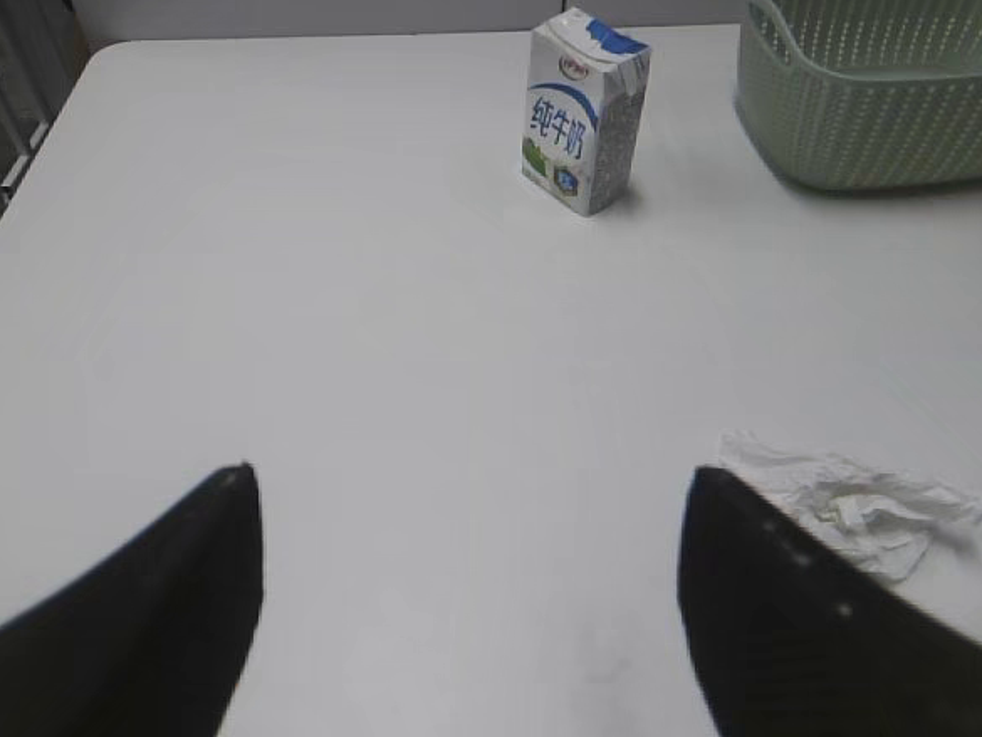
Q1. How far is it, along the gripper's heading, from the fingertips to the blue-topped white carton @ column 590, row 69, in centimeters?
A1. 37.3 cm

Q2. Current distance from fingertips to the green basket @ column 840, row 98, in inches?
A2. 17.3 in

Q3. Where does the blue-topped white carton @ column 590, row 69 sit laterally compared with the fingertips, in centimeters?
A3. right by 7.0 cm

